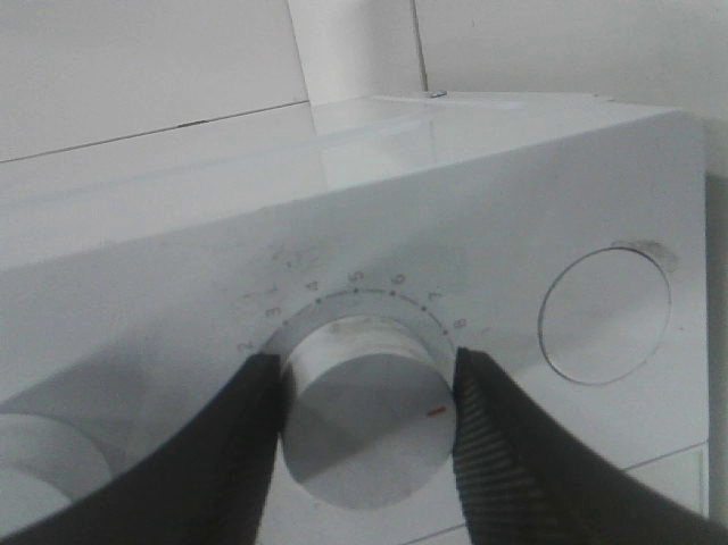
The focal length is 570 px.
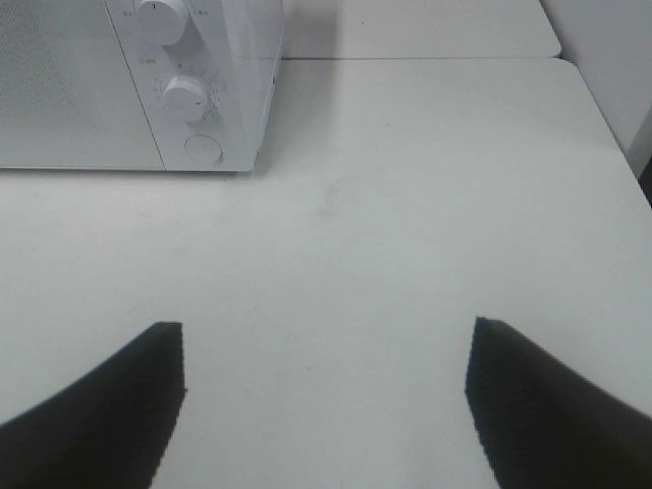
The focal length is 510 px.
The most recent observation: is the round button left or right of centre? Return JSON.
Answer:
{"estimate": "left"}
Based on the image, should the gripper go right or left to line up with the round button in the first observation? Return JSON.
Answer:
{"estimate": "right"}
